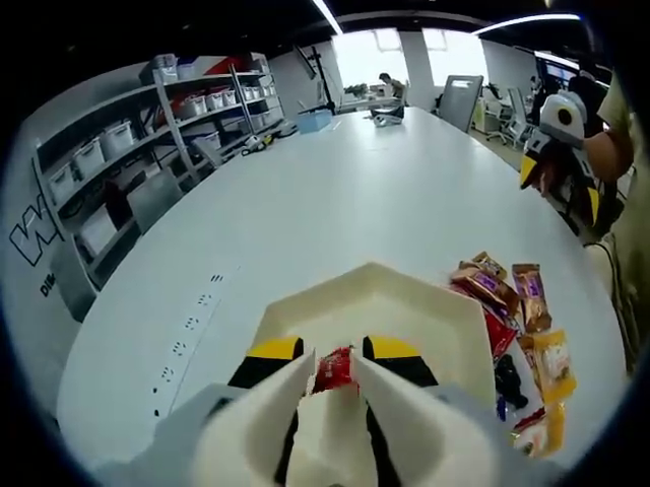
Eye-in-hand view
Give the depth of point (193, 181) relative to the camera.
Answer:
72.3 in.
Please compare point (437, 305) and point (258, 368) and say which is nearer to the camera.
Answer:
Point (258, 368).
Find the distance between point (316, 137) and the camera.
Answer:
36.2 in.
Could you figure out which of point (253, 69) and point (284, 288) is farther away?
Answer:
Point (253, 69).
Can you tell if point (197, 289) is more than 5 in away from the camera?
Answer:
Yep.
